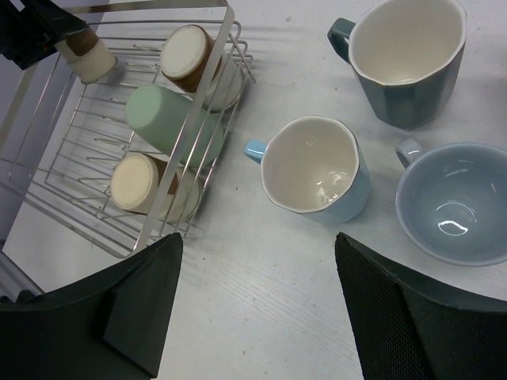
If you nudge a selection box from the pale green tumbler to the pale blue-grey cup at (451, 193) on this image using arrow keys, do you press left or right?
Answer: right
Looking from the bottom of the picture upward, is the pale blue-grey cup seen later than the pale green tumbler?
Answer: no
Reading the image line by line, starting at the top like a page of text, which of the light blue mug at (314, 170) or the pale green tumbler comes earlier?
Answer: the pale green tumbler
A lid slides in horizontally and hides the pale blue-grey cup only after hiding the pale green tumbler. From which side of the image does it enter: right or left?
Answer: left
